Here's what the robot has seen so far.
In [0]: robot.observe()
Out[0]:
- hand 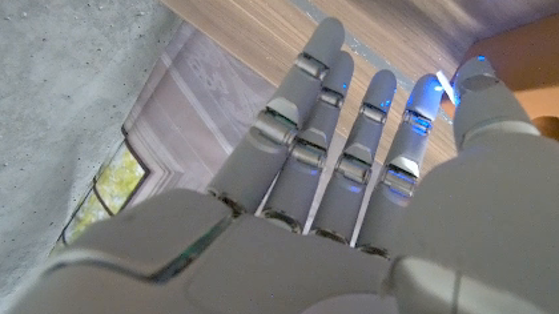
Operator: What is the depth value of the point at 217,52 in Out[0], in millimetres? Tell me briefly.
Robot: Somewhere near 496 mm.
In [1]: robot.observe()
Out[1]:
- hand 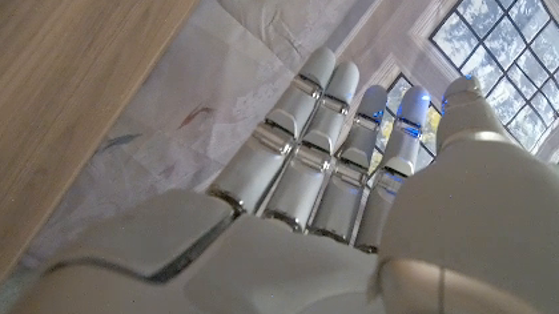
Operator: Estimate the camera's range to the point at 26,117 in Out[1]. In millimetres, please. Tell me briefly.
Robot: Close to 361 mm.
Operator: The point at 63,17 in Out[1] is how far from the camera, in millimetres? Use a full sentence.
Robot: The camera is 314 mm from the point at 63,17 in Out[1].
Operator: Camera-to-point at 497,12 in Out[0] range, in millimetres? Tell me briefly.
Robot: 124 mm, roughly.
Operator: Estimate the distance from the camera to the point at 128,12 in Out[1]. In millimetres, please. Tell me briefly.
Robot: Around 375 mm.
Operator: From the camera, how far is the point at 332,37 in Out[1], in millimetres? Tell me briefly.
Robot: Around 451 mm.
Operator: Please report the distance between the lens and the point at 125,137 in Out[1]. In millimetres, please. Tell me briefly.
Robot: 514 mm.
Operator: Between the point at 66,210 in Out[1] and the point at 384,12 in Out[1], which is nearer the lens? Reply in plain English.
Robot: The point at 384,12 in Out[1], by the look of it.
